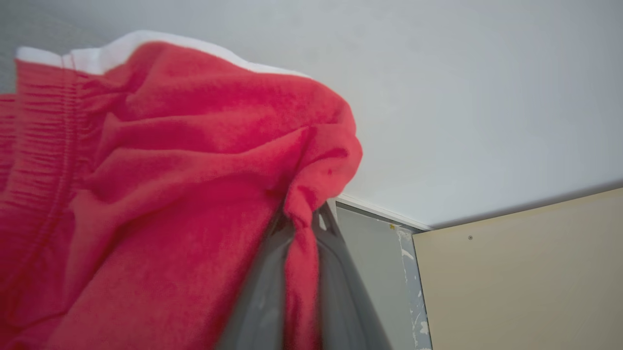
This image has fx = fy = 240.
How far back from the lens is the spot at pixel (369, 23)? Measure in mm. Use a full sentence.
The spot at pixel (369, 23) sits 256 millimeters from the camera.
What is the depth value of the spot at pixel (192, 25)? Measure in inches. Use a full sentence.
The distance between the lens and the spot at pixel (192, 25) is 10.0 inches.
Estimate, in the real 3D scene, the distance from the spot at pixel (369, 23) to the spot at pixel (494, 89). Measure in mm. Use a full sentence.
As the crow flies, the spot at pixel (369, 23) to the spot at pixel (494, 89) is 209 millimeters.
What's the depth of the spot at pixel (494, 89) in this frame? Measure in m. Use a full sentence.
The range from the camera to the spot at pixel (494, 89) is 0.327 meters.
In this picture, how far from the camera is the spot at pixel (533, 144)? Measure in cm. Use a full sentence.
The spot at pixel (533, 144) sits 42.3 centimeters from the camera.
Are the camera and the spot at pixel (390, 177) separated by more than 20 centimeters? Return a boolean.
True
